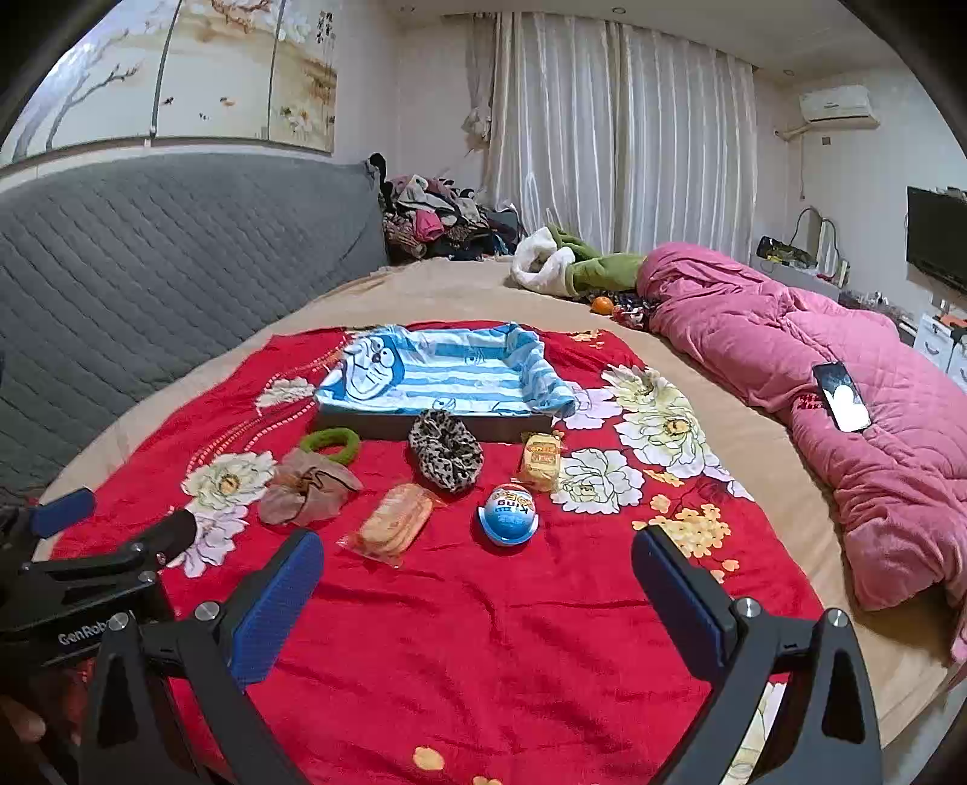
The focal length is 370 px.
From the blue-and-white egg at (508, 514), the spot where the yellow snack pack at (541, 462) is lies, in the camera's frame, 41 mm to the right, 33 mm up and 87 mm forward.
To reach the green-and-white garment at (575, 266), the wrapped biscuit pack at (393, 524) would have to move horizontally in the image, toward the right.
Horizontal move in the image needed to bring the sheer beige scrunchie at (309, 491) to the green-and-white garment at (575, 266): right.
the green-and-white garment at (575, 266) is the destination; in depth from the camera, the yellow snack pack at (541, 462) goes farther
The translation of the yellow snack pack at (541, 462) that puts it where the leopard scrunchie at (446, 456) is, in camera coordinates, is 101 mm to the left, 6 mm up and 10 mm forward.
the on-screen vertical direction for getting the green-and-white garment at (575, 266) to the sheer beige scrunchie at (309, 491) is down
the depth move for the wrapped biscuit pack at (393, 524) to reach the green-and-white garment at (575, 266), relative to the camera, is farther
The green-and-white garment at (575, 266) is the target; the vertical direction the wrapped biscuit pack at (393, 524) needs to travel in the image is up.
